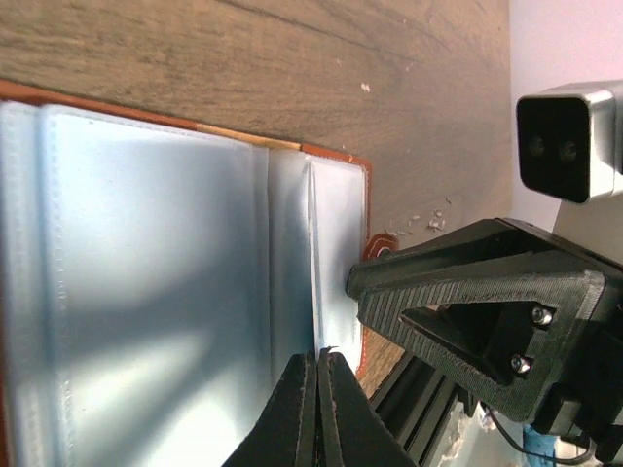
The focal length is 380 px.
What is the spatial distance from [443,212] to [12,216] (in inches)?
10.98

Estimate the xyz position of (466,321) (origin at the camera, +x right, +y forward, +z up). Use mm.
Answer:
(69, 173, -39)

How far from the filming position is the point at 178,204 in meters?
0.09

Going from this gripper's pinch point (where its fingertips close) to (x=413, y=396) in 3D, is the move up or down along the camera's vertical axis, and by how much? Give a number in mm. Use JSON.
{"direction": "down", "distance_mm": 73}

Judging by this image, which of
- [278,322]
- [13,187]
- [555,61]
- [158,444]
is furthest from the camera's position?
[555,61]

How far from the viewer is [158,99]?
0.10m

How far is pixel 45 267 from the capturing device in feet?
0.23

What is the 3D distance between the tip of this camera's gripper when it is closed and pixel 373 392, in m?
0.12

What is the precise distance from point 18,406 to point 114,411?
1.8cm

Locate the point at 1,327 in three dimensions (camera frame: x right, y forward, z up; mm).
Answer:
(-55, 66, -16)

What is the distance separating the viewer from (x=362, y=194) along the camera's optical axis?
0.549 ft

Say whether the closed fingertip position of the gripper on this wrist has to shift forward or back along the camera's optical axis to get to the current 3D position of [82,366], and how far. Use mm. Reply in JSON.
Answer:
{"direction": "back", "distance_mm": 19}

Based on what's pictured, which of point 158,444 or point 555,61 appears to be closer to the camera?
point 158,444

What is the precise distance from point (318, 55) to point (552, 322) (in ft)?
0.44

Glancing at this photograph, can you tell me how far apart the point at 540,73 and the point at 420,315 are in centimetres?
57.8

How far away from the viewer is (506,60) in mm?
524

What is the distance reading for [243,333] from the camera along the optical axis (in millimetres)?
116

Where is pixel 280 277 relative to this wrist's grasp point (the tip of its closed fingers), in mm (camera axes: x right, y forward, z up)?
(-12, 30, 21)

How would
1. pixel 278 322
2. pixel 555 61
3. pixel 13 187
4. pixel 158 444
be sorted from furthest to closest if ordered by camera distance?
1. pixel 555 61
2. pixel 278 322
3. pixel 158 444
4. pixel 13 187

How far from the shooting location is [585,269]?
0.414 feet

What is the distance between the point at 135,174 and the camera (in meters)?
0.08

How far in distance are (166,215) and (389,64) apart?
16.9cm

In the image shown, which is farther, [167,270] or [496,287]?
[496,287]

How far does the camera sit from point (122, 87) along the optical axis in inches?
3.50

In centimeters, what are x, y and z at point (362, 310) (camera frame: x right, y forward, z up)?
(1.7, 14.1, -2.7)

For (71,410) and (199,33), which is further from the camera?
(199,33)

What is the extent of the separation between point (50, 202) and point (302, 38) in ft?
0.37
